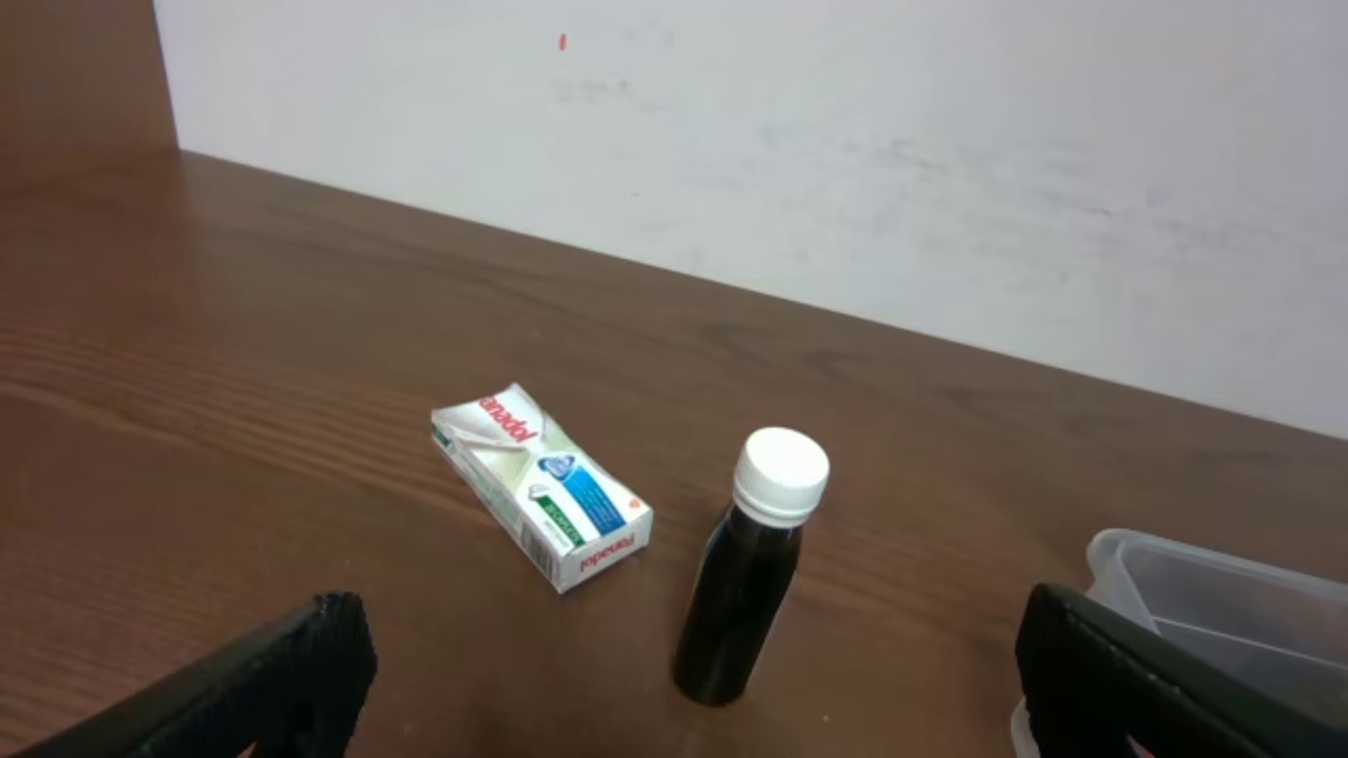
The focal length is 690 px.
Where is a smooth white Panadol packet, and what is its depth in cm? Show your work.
Pixel: (573, 516)
Endpoints: (496, 515), (576, 447)
Span in pixels = √((576 - 496)² + (515 - 447)²) = 105 px
Physical span ≈ 4.8 cm
Distance = focal length · physical span / span in pixels = 690 · 4.8 / 105 = 31.5 cm
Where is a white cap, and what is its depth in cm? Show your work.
Pixel: (784, 462)
Endpoints: (762, 523), (798, 432)
Span in pixels = √((798 - 762)² + (523 - 432)²) = 98 px
Physical span ≈ 3.4 cm
Distance = focal length · physical span / span in pixels = 690 · 3.4 / 98 = 23.9 cm
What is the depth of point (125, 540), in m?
0.28
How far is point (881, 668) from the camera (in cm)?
29.8
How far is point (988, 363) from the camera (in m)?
0.58
